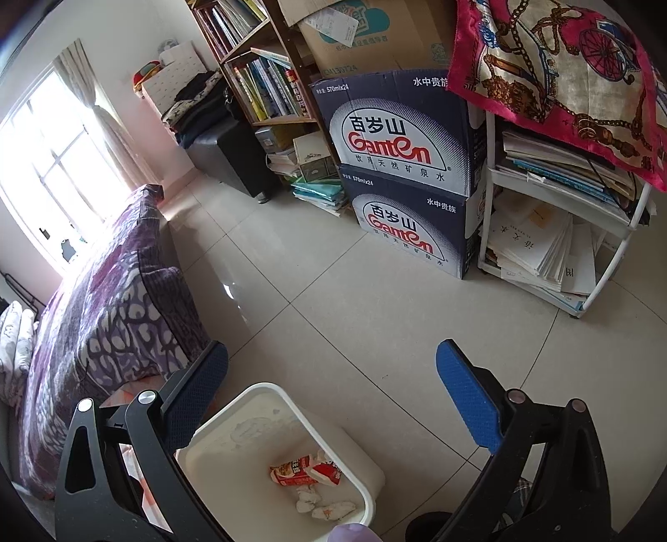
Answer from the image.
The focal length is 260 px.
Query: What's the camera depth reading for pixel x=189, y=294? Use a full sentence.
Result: The depth at pixel x=189, y=294 is 520 mm.
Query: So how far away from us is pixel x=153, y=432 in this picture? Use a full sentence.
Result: In camera coordinates, pixel x=153, y=432 has a depth of 48 mm.
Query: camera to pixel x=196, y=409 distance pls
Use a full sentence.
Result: The camera's distance to pixel x=196, y=409 comes out to 75 mm.
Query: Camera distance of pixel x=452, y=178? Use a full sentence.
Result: The camera's distance to pixel x=452, y=178 comes out to 408 mm.
